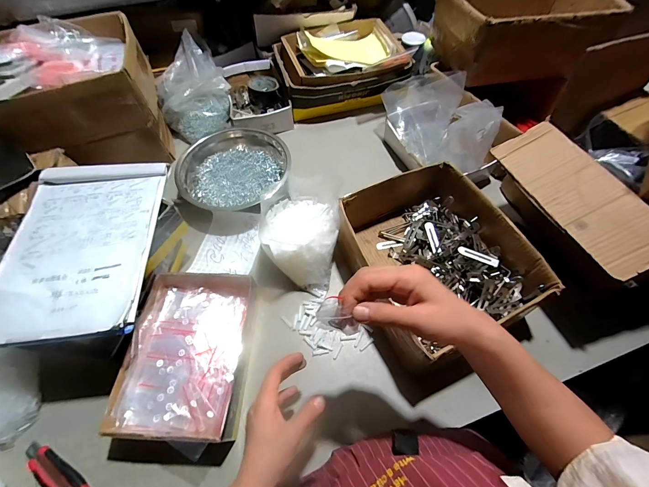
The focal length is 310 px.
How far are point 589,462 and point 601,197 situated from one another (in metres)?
0.39

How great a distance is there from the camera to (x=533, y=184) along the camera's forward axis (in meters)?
0.52

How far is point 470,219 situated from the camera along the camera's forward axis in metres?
0.59

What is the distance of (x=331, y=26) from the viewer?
2.870ft

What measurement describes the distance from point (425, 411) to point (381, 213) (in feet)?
1.23

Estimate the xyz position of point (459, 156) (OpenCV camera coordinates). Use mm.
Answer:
(311, -201, 703)

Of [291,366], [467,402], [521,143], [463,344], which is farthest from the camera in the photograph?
[521,143]

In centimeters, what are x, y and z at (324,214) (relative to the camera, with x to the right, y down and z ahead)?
(-0.1, -5.5, 58.5)

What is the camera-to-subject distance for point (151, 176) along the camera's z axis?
0.55 m

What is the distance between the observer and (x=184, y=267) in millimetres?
636

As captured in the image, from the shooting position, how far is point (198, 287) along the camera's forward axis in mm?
571

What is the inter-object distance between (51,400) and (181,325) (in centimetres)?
24.7

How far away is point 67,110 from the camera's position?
580 mm

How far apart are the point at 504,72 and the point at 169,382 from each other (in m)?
0.89

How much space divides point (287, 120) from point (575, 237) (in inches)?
26.65

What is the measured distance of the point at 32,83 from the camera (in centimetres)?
59.1

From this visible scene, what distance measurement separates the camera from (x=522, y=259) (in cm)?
52.8

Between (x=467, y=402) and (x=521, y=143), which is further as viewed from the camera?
(x=521, y=143)

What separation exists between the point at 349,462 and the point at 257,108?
842 mm

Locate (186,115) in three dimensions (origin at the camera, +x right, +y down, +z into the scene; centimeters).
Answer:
(-35.1, -32.8, 78.7)

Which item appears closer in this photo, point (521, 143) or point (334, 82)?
point (521, 143)

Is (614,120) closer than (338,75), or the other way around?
(614,120)

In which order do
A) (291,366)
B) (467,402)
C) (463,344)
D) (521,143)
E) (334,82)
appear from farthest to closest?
1. (334,82)
2. (521,143)
3. (467,402)
4. (291,366)
5. (463,344)
